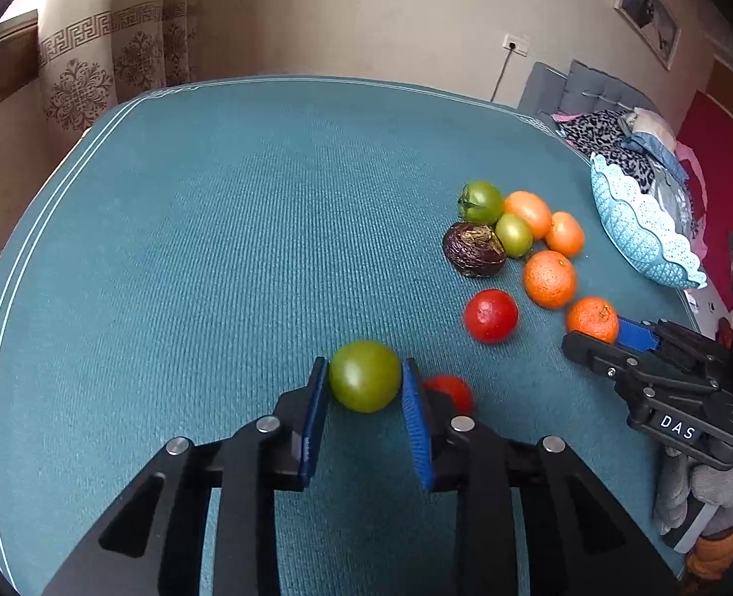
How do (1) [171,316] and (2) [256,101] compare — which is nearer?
(1) [171,316]

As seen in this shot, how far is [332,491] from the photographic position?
0.338 feet

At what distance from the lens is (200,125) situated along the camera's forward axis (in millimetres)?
231

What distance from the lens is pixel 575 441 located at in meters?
0.132

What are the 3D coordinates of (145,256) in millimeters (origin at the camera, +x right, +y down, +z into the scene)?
(-128, -23, 141)

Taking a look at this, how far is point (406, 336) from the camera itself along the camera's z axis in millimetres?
151

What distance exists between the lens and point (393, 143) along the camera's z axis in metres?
0.265

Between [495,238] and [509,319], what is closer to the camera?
[509,319]

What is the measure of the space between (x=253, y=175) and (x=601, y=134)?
5.867 feet

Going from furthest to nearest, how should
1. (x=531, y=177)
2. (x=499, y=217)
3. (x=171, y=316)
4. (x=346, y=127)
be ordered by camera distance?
(x=531, y=177) → (x=346, y=127) → (x=499, y=217) → (x=171, y=316)

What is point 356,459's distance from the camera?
0.113 metres

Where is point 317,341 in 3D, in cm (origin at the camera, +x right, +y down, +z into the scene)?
(-2.2, 2.0, 13.9)

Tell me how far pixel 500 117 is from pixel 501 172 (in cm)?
24.6

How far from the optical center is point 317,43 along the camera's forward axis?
3.156 ft

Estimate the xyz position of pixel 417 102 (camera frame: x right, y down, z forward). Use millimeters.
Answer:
(74, -280, 368)

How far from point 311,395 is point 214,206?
0.146 metres

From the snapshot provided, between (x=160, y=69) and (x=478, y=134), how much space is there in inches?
33.76

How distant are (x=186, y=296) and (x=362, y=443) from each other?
0.110m

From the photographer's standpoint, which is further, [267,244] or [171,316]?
[267,244]

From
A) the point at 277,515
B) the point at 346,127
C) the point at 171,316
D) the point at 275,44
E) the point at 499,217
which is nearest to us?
the point at 277,515

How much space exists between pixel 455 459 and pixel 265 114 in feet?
1.076

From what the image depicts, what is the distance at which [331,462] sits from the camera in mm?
110

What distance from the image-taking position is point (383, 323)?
15.2 centimetres
